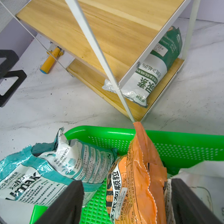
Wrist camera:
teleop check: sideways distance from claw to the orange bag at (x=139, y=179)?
Probably 0.017 m to the right.
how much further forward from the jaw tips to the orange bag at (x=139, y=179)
Approx. 0.054 m.
